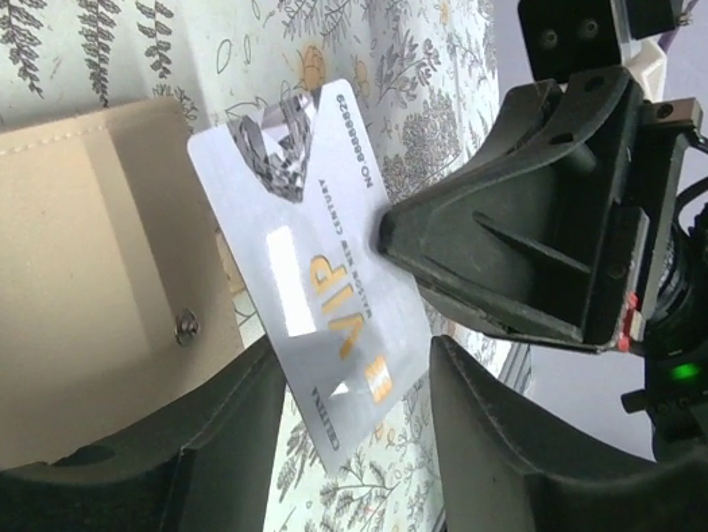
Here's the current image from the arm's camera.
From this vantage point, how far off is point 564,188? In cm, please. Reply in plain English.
20.2 cm from the camera.
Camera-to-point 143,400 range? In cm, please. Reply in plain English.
Maybe 12.7 cm.
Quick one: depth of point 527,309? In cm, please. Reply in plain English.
The depth is 17.8 cm.
